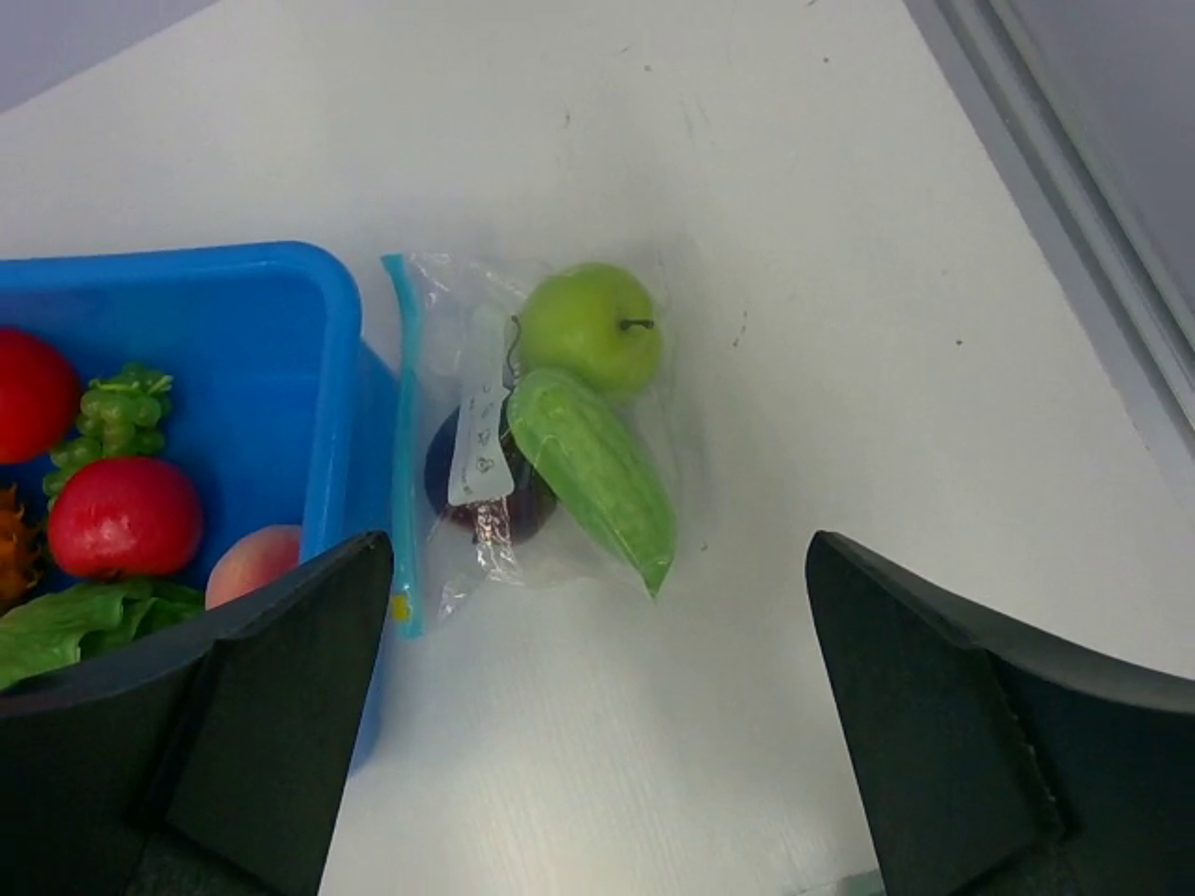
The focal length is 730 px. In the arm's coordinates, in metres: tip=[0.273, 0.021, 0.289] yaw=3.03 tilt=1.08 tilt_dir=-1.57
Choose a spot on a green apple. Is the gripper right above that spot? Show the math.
Green apple: pixel (587, 322)
Going straight down, the gripper lands at: (704, 584)
Error right in the picture: about -0.048 m
Error up in the picture: about 0.130 m
Picture right, in the arm's axes = (cos(yaw), sin(yaw)) = (cos(3.03), sin(3.03)) = (-0.994, 0.111)
Picture up, in the arm's axes = (-sin(yaw), cos(yaw)) = (-0.111, -0.994)
Move = error right * picture right + error up * picture up = -0.048 * (-0.994, 0.111) + 0.130 * (-0.111, -0.994) = (0.033, -0.135) m
New position = tip + move = (0.273, 0.021) + (0.033, -0.135) = (0.306, -0.114) m
Length of the move = sqrt(0.033^2 + (-0.135)^2) = 0.139 m
Lined up (within 0.02 m)? 0.139 >= 0.02, so no
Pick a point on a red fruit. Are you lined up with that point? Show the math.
Red fruit: pixel (126, 518)
Going straight down, the gripper lands at: (704, 584)
Error right in the picture: about -0.318 m
Error up in the picture: about 0.040 m
Picture right, in the arm's axes = (cos(yaw), sin(yaw)) = (cos(3.03), sin(3.03)) = (-0.994, 0.111)
Picture up, in the arm's axes = (-sin(yaw), cos(yaw)) = (-0.111, -0.994)
Move = error right * picture right + error up * picture up = -0.318 * (-0.994, 0.111) + 0.040 * (-0.111, -0.994) = (0.312, -0.075) m
New position = tip + move = (0.273, 0.021) + (0.312, -0.075) = (0.585, -0.054) m
Length of the move = sqrt(0.312^2 + (-0.075)^2) = 0.321 m
Lined up (within 0.02 m)? 0.321 >= 0.02, so no
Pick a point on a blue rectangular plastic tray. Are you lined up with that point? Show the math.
Blue rectangular plastic tray: pixel (281, 428)
Going straight down, the gripper lands at: (704, 584)
Error right in the picture: about -0.271 m
Error up in the picture: about 0.104 m
Picture right, in the arm's axes = (cos(yaw), sin(yaw)) = (cos(3.03), sin(3.03)) = (-0.994, 0.111)
Picture up, in the arm's axes = (-sin(yaw), cos(yaw)) = (-0.111, -0.994)
Move = error right * picture right + error up * picture up = -0.271 * (-0.994, 0.111) + 0.104 * (-0.111, -0.994) = (0.258, -0.133) m
New position = tip + move = (0.273, 0.021) + (0.258, -0.133) = (0.531, -0.112) m
Length of the move = sqrt(0.258^2 + (-0.133)^2) = 0.290 m
Lined up (within 0.02 m)? 0.290 >= 0.02, so no
